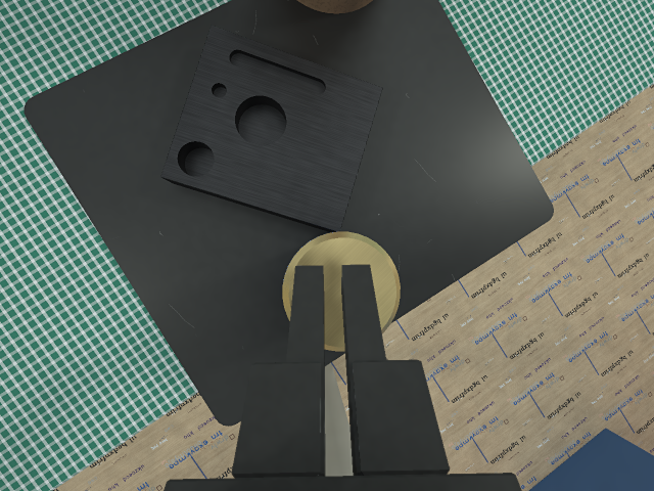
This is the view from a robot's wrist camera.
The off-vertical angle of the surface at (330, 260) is 90 deg.
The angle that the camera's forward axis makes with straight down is 6 deg.
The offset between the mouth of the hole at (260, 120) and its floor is 0.015 m.
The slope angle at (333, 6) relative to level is 86 deg.
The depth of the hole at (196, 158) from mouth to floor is 0.016 m.
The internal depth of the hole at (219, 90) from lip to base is 0.006 m.
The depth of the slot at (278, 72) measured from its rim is 0.005 m.
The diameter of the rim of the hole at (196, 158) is 0.031 m.
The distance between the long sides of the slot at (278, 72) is 0.015 m.
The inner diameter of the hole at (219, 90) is 0.013 m.
